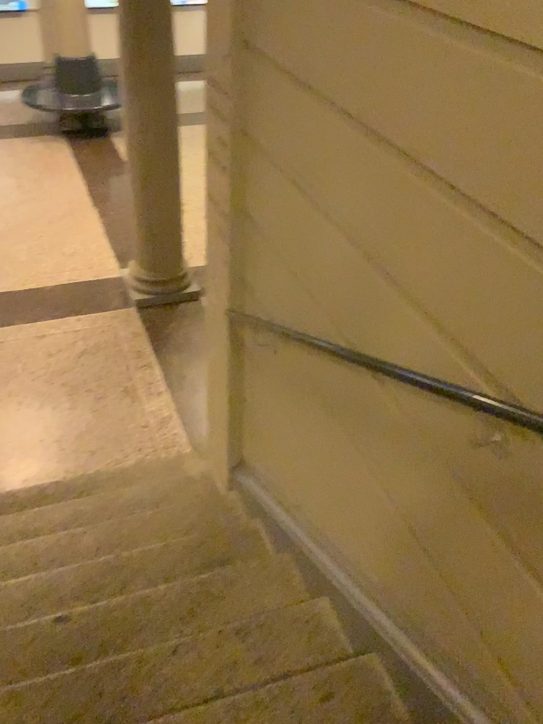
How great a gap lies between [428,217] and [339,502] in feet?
3.51

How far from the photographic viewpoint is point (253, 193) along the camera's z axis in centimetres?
256

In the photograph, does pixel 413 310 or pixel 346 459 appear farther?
pixel 346 459

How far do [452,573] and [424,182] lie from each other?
0.89 meters

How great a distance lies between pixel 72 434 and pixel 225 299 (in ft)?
6.72

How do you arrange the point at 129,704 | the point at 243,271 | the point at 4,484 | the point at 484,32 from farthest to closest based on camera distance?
the point at 4,484, the point at 243,271, the point at 129,704, the point at 484,32

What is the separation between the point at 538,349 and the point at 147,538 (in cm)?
239

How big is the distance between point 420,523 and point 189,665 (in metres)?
0.97

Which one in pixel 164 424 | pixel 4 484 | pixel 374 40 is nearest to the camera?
pixel 374 40

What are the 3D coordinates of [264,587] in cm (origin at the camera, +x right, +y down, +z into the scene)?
(-3, 82, 281)

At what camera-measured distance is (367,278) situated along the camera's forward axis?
1.90 m

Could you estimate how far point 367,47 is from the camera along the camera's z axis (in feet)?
5.50

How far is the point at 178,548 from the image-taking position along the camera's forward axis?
322 cm

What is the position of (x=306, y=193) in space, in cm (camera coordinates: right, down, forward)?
(10, -48, 215)

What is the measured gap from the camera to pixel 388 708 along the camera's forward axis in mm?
2091

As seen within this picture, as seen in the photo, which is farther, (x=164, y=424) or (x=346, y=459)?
(x=164, y=424)

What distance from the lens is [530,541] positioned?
145cm

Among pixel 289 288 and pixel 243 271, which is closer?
pixel 289 288

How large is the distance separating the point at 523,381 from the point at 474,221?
31 centimetres

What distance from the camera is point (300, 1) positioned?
1.96 m

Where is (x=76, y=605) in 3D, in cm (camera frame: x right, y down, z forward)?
(-72, 90, 283)

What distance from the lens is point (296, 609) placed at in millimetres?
2635

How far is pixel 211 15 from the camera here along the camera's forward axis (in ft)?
8.37
